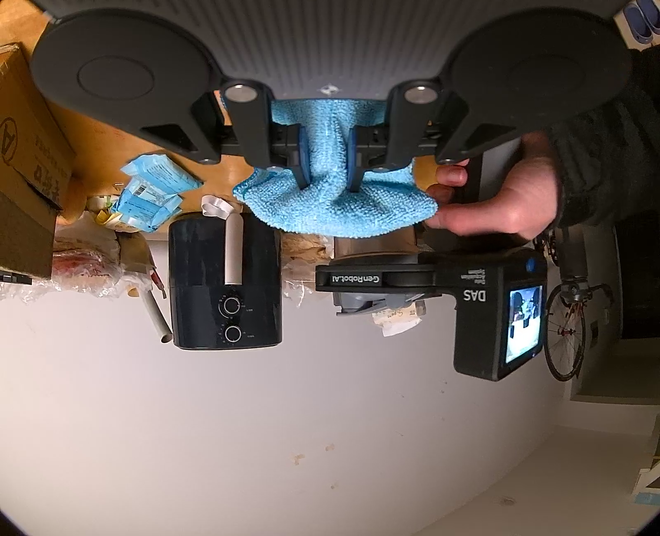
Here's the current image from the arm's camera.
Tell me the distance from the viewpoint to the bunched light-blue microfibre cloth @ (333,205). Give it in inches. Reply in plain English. The depth is 4.7 inches.
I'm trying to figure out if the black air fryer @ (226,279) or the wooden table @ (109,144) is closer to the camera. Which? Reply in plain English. That's the wooden table.
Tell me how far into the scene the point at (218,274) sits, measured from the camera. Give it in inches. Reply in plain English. Roughly 23.3 inches.
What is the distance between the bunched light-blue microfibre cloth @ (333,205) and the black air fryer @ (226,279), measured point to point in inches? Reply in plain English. Around 19.0 inches.
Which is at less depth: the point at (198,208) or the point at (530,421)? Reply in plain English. The point at (198,208) is closest.
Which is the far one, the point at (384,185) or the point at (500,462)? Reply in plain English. Probably the point at (500,462).
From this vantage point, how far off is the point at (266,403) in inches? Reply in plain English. Roughly 40.5 inches.
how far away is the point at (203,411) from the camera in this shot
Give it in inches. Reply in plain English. Around 36.5 inches.
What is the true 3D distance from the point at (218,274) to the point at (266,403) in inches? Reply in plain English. They're about 26.4 inches apart.
